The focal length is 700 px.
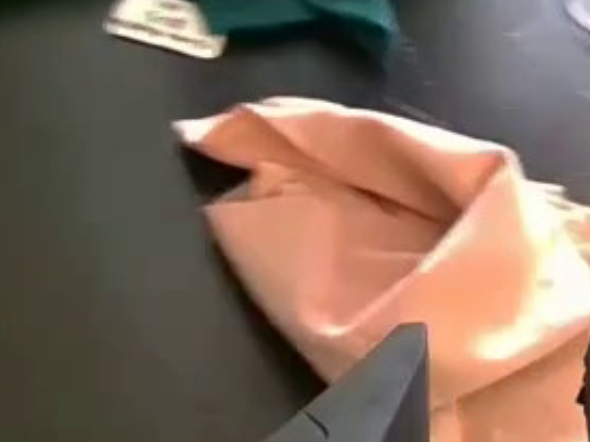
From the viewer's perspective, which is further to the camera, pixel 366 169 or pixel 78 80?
pixel 78 80

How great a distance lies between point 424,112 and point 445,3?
0.087 metres

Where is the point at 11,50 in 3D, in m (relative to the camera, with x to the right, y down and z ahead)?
(-0.120, -0.074, 0.337)

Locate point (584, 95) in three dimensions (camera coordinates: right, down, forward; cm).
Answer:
(15.7, -6.9, 35.9)

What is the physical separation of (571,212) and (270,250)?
0.138 meters

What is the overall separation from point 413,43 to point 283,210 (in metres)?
0.149

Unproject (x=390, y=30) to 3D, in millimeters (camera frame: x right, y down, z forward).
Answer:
(48, -94, 345)

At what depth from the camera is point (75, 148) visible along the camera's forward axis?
1.019 ft

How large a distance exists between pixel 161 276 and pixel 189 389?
47 mm

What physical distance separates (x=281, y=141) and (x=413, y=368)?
200 millimetres

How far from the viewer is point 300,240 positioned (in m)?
0.259

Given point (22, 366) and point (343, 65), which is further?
point (343, 65)

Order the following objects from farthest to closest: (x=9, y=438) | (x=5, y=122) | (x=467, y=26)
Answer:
(x=467, y=26), (x=5, y=122), (x=9, y=438)

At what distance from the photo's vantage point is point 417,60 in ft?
1.181

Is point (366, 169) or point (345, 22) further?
point (345, 22)

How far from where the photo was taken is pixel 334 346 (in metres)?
0.228

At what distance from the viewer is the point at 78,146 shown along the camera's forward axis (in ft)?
1.021

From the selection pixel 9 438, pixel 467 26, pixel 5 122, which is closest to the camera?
pixel 9 438

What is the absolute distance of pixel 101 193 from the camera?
299 mm

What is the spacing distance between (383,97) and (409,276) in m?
0.139

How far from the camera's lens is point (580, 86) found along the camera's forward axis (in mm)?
362

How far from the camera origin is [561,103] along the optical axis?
13.91 inches

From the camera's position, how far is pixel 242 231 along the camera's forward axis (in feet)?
0.883
